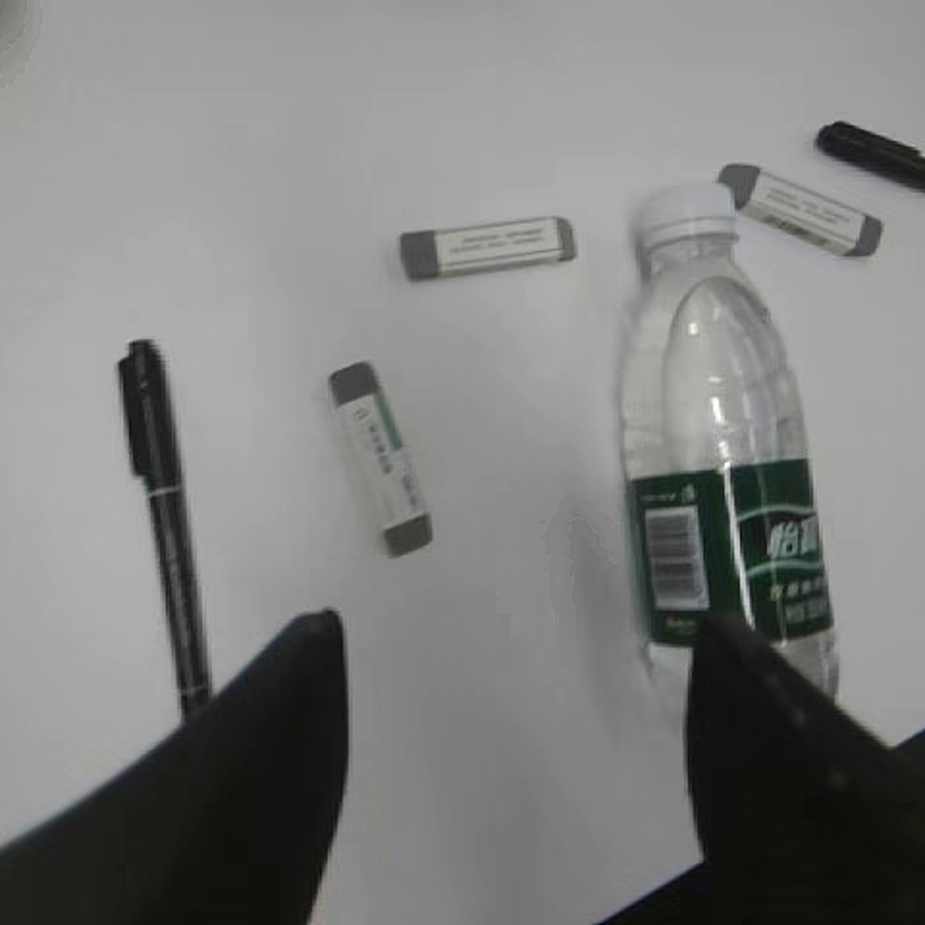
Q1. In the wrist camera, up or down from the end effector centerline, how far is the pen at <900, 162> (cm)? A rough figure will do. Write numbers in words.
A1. Up: four centimetres

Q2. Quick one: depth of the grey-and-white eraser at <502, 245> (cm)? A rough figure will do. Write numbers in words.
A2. Thirty-three centimetres

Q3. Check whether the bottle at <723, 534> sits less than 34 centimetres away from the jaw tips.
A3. Yes

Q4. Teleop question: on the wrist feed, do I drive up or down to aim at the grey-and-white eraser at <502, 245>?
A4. Up

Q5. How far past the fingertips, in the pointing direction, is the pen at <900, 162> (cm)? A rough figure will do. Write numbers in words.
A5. Twenty-eight centimetres

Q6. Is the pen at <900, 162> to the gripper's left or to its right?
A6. Right

